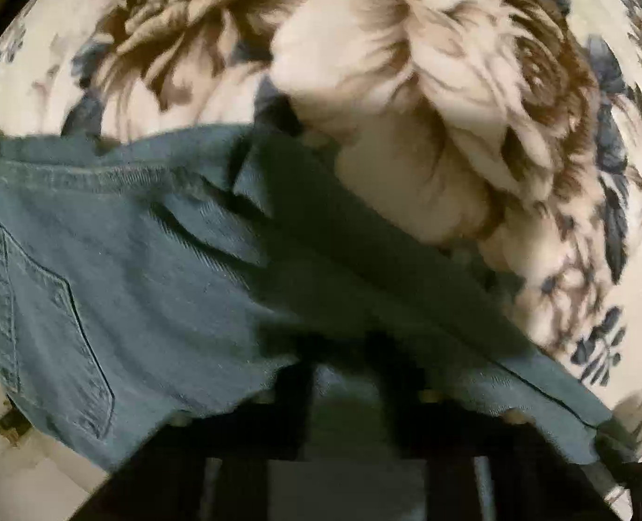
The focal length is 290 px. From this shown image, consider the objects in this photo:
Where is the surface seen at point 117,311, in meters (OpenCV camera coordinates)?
(-0.097, 0.024, 0.109)

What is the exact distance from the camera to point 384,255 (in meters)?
0.104

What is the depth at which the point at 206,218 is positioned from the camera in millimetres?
97

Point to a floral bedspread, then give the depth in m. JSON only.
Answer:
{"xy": [435, 66], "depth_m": 0.094}

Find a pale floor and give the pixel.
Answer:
(29, 472)

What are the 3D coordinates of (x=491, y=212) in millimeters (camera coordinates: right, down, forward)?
(72, -21, 105)

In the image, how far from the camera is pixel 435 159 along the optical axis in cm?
10.3

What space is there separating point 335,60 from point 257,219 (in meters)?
0.072

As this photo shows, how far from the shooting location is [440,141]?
0.332 ft

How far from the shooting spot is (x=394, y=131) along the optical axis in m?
0.102

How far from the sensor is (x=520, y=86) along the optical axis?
0.092 m

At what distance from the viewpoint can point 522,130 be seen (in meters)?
0.096

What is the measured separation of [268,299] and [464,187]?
0.089m

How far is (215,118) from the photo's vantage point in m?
0.104

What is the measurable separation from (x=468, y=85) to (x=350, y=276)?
9.8cm

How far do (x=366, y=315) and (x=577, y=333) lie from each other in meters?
0.134
